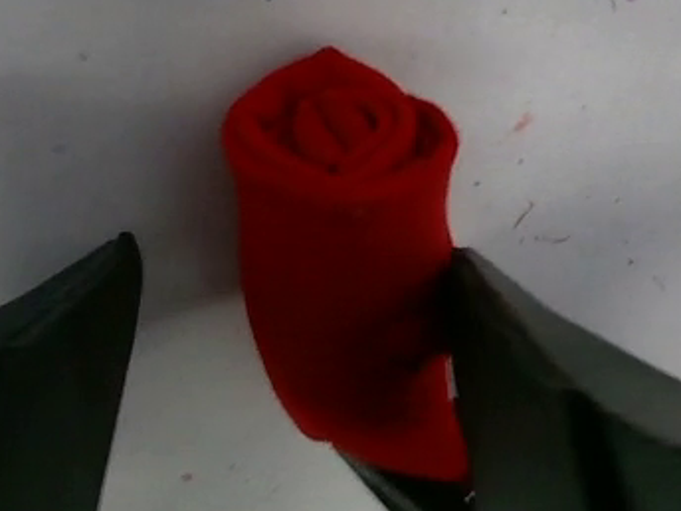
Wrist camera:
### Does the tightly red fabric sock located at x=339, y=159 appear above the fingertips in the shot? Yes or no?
Yes

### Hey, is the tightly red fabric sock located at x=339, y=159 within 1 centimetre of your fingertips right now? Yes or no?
No

